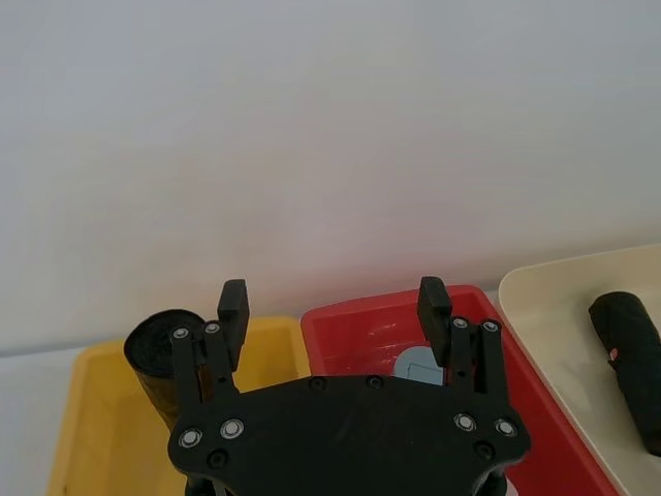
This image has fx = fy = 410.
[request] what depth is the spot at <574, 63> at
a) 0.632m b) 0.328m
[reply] b) 0.328m
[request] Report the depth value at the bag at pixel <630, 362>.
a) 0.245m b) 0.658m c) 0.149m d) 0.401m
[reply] d) 0.401m
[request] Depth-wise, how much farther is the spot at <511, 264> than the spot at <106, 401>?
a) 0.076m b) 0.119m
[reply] b) 0.119m
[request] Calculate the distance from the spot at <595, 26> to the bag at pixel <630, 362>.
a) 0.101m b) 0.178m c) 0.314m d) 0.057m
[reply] c) 0.314m
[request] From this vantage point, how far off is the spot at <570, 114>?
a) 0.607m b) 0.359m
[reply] b) 0.359m
